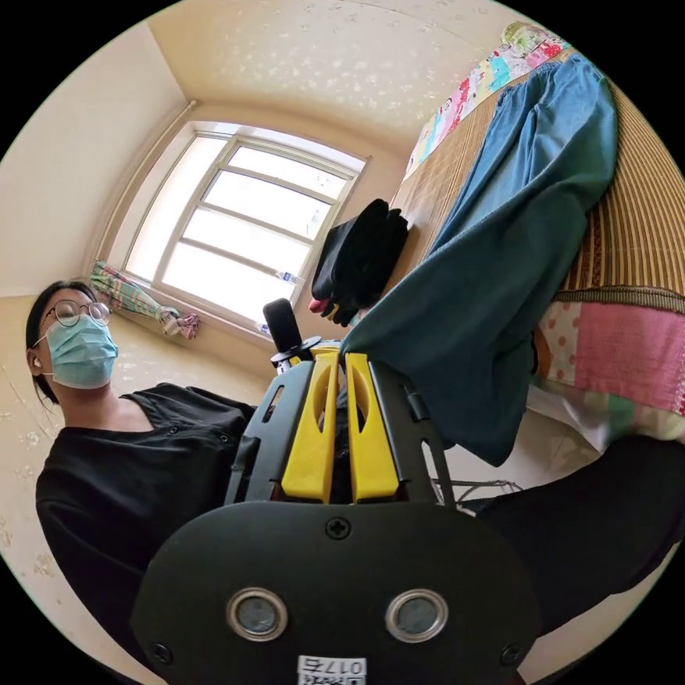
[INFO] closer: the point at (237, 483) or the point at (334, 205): The point at (237, 483)
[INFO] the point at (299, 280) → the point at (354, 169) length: 1.4m
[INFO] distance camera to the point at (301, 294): 2.1m
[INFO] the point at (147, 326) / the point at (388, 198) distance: 2.8m
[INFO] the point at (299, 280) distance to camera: 2.1m
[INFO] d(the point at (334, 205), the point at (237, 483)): 2.5m
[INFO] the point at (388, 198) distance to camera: 1.9m
